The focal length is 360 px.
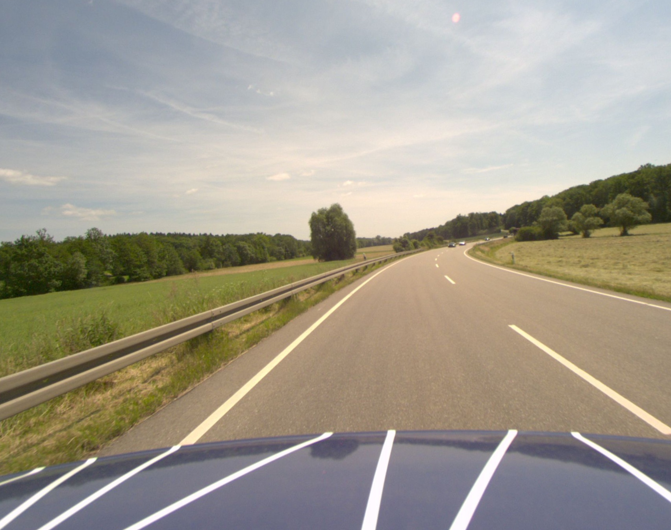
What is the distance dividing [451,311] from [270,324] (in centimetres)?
438

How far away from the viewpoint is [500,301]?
9.98m

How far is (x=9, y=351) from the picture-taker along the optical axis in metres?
12.4

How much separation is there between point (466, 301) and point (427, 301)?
1157mm

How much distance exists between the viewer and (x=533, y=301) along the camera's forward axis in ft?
31.7

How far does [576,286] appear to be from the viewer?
12169 millimetres

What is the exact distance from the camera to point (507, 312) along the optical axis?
8400 mm

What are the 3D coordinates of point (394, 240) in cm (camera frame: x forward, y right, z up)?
(7775, 1359, 541)

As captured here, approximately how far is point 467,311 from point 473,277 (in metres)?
9.54

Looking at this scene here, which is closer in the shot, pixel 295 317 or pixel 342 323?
pixel 342 323

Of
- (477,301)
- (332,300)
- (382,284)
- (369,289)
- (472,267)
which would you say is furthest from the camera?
(472,267)

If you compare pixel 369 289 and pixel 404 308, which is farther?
pixel 369 289

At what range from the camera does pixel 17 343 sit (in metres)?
13.8

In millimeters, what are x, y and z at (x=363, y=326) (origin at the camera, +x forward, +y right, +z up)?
(7746, 672, -1316)

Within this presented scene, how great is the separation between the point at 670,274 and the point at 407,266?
55.9 ft

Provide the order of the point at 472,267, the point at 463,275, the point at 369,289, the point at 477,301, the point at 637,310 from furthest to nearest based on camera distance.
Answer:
the point at 472,267, the point at 463,275, the point at 369,289, the point at 477,301, the point at 637,310

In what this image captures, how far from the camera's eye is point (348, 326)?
7.84m

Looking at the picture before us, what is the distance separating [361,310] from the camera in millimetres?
9810

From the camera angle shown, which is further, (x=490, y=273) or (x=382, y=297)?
(x=490, y=273)

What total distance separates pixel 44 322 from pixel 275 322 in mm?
17110

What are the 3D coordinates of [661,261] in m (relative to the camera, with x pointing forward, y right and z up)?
(25.51, 26.82, 0.23)

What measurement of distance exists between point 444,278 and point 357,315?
9950mm

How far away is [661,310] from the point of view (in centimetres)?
732
